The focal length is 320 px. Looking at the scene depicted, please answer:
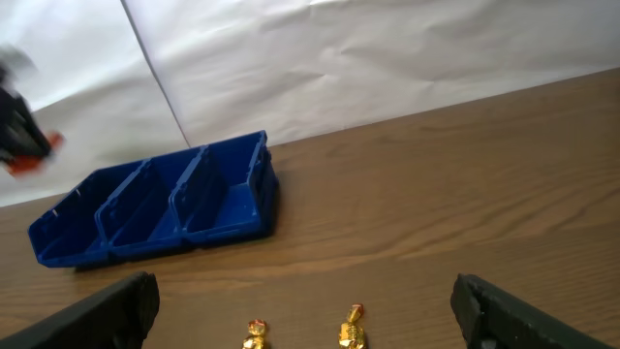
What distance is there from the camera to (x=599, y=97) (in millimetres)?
478

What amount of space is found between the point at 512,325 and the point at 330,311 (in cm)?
22.6

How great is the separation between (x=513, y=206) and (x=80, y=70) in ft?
2.233

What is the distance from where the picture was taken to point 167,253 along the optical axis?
409mm

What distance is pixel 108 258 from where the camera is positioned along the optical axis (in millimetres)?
398

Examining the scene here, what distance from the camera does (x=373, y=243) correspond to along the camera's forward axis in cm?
33.7

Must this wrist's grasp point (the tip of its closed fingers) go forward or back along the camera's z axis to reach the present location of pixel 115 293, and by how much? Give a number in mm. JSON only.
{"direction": "back", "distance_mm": 22}

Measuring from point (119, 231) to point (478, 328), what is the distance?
427mm

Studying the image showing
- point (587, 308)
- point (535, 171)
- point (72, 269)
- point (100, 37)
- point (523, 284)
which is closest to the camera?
point (587, 308)

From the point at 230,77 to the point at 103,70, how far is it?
219 mm

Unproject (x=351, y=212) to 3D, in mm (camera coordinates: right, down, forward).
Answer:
(53, 43, 392)

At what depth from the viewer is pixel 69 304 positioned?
1.228 ft

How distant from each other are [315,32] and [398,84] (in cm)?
17.3

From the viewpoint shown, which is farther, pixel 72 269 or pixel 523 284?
pixel 72 269

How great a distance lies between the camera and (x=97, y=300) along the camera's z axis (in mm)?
73

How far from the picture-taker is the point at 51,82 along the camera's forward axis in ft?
1.828

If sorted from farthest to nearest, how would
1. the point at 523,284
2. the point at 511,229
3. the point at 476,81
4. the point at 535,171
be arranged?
the point at 476,81
the point at 535,171
the point at 511,229
the point at 523,284

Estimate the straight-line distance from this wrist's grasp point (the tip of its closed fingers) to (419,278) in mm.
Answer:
221

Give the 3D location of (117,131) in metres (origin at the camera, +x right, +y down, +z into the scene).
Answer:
(-0.364, -0.088, 0.603)

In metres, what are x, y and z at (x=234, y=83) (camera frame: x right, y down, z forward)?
(-0.128, -0.164, 0.554)

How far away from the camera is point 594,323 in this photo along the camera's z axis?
0.220 metres

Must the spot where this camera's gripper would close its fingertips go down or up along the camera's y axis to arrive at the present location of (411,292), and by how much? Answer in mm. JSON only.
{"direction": "down", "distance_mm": 70}

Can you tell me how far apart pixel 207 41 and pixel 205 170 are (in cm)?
22.4

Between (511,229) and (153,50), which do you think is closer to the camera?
(511,229)

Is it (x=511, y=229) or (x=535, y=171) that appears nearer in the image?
(x=511, y=229)

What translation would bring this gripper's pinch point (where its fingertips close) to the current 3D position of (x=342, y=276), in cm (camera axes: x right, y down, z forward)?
(3.3, 6.7, 21.2)

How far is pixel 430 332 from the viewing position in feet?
0.798
